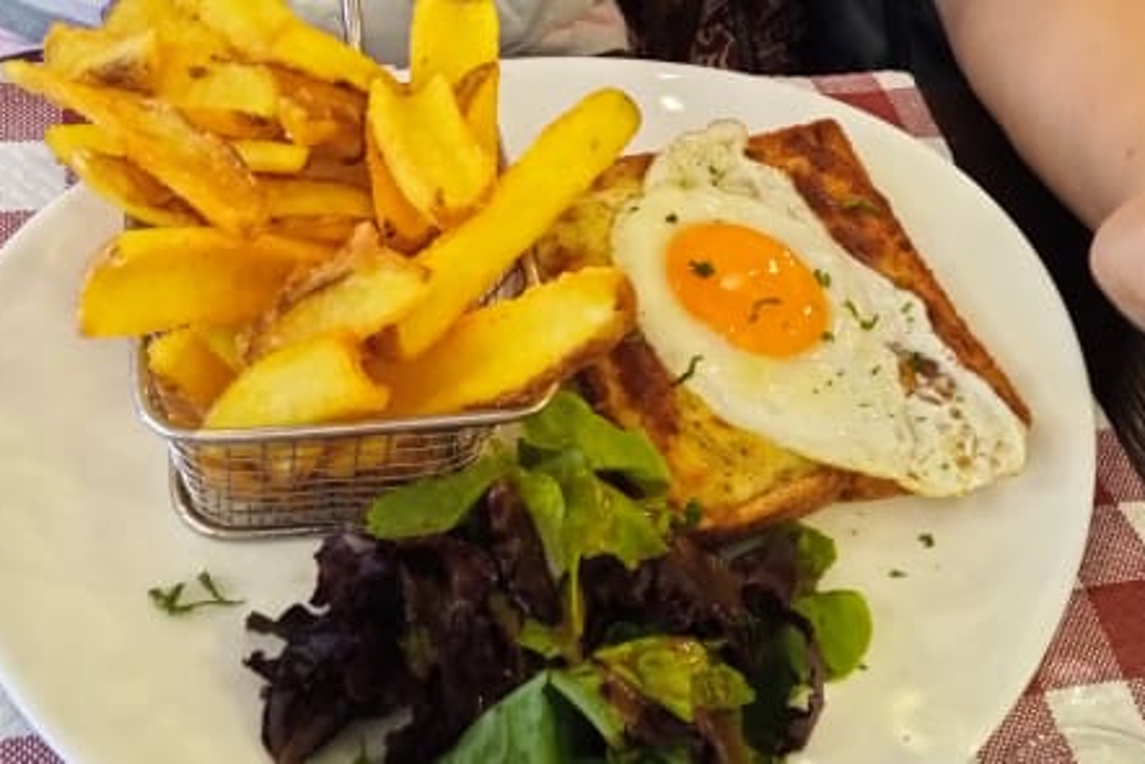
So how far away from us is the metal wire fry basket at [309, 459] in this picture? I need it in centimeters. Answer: approximately 52.4cm
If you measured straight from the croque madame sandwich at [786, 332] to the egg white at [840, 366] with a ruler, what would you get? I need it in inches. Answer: approximately 0.6in
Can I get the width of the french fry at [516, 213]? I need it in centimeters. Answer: approximately 1.4cm
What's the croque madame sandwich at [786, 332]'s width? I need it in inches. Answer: approximately 4.5in
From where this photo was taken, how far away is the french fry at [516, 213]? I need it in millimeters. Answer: approximately 531mm
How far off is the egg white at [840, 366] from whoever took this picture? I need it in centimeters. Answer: approximately 59.0cm
